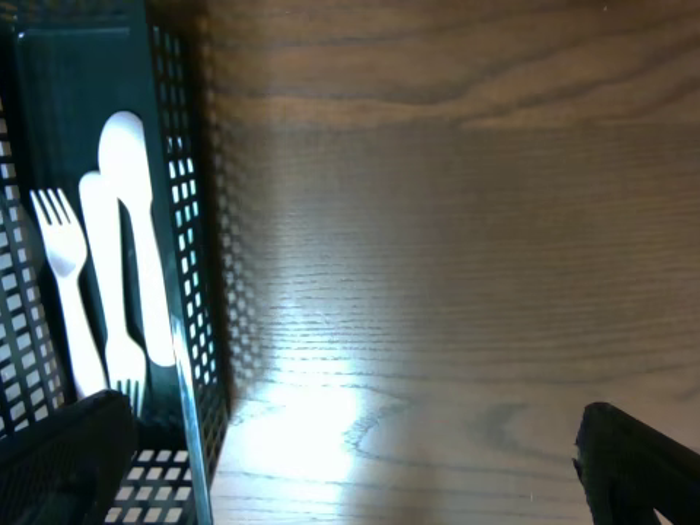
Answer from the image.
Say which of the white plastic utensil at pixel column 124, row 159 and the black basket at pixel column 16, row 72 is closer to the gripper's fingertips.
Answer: white plastic utensil
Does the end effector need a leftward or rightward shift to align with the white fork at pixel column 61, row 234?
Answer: left
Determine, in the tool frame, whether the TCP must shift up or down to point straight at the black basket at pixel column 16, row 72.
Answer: up
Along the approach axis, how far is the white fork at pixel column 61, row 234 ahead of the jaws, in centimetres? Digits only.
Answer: 19.4
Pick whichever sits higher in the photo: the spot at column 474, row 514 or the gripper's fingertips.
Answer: the gripper's fingertips
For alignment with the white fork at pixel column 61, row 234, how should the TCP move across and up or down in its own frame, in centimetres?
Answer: left by 17.8, down by 3.3
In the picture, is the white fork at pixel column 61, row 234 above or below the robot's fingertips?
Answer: above
